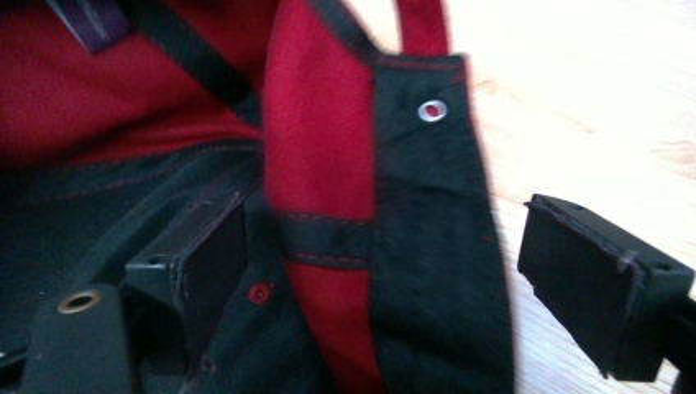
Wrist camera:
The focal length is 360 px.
* **the surface at (141, 293) distance from viewpoint (cm):** 6.1
* **the surface at (517, 301) distance from viewpoint (cm):** 13.4
* **the surface at (527, 371) distance from viewpoint (cm):** 12.1
* **the surface at (639, 168) distance from viewpoint (cm):** 17.2
* **the surface at (504, 61) distance from viewpoint (cm):** 20.8
* **the surface at (376, 114) distance from viewpoint (cm):** 11.8
* **Distance (the surface at (376, 114), the surface at (639, 168)) (cm):** 14.3
* **the surface at (654, 53) depth from viewpoint (cm):** 22.2
